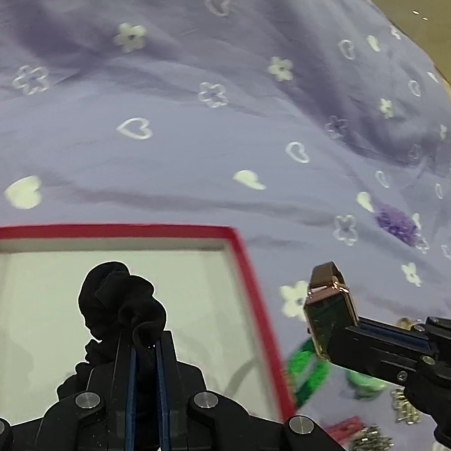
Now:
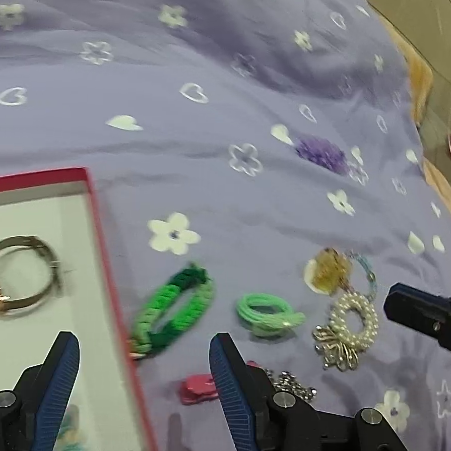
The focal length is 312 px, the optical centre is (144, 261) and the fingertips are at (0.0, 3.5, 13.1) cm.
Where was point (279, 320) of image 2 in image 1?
[378, 383]
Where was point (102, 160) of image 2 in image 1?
[235, 218]
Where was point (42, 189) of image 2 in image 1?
[187, 242]
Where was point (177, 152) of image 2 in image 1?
[296, 218]
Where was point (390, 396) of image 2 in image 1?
[437, 446]
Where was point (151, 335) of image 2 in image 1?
[296, 396]
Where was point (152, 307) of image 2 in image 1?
[294, 370]
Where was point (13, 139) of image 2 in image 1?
[143, 178]
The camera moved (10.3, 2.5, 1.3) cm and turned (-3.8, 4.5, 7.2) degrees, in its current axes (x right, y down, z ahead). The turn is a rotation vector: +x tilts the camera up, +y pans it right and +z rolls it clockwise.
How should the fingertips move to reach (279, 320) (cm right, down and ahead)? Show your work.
In image 1: (378, 383)
Lens distortion: too large to triangulate
Estimated depth ≈ 21.1 cm
Right of the camera ≈ 9.9 cm
Down from the camera ≈ 4.3 cm
Offset = (right, down, depth) - fingertips = (9.9, 4.3, 21.1) - (0.0, 3.5, 13.1) = (9.9, 0.8, 8.0) cm
Would the fingertips close on that exact spot? no
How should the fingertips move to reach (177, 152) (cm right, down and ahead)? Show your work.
In image 1: (296, 218)
Lens distortion: too large to triangulate
Estimated depth ≈ 31.7 cm
Right of the camera ≈ 3.5 cm
Down from the camera ≈ -11.6 cm
Offset = (right, down, depth) - fingertips = (3.5, -11.6, 31.7) - (0.0, 3.5, 13.1) = (3.5, -15.1, 18.6) cm
Would the fingertips close on that exact spot? no
